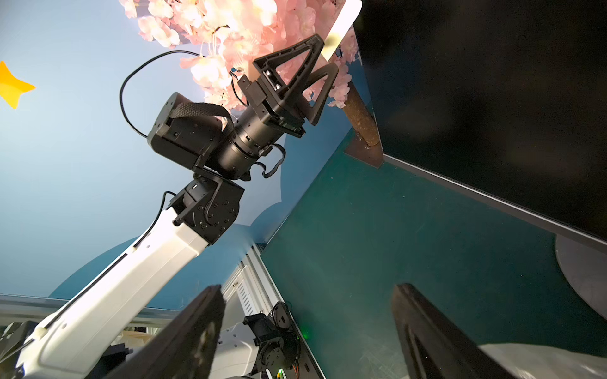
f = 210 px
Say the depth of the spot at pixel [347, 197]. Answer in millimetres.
~615 millimetres.

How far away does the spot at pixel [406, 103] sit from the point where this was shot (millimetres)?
~262 millimetres.

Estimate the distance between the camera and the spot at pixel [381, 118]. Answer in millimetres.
~317 millimetres.

